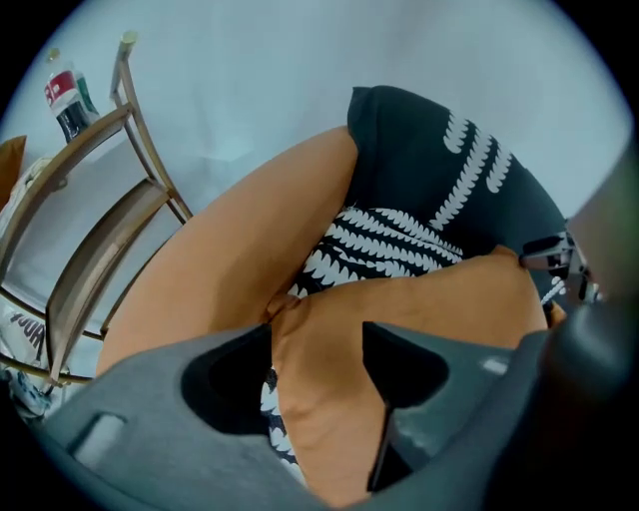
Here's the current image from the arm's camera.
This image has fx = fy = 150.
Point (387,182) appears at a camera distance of 12 in.
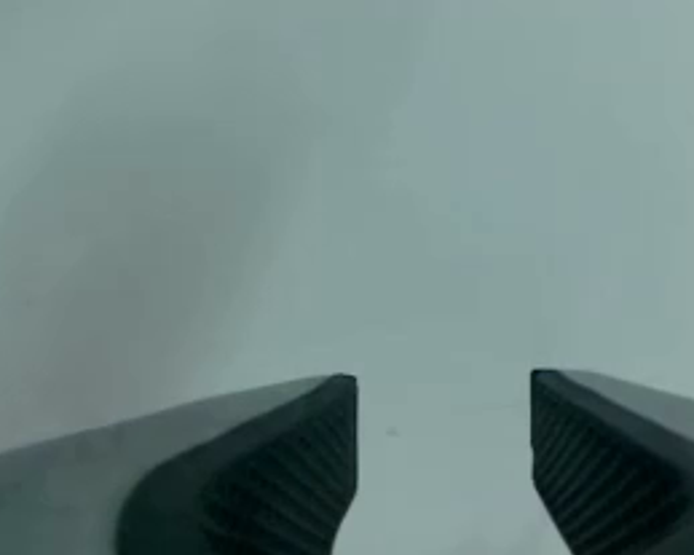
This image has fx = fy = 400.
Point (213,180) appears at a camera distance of 14 in.
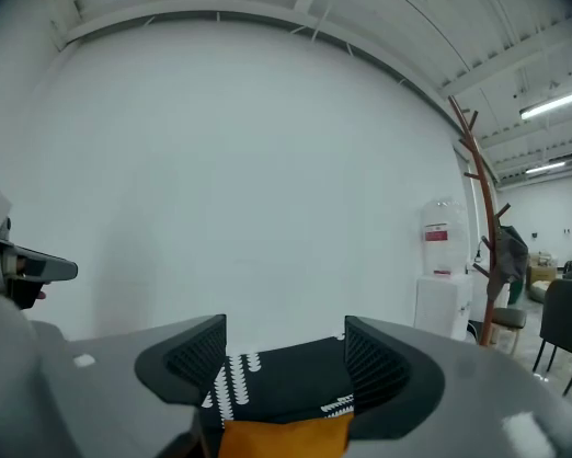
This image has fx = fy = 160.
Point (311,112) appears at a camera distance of 30 in.
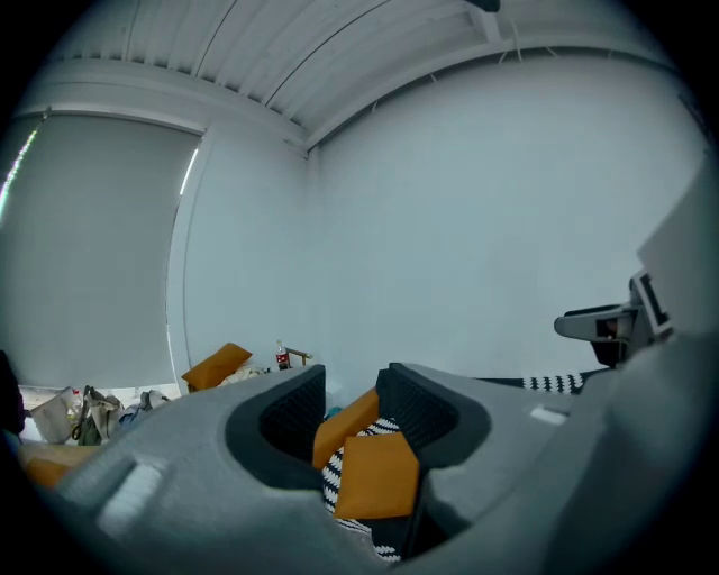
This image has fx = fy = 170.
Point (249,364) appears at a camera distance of 36 in.
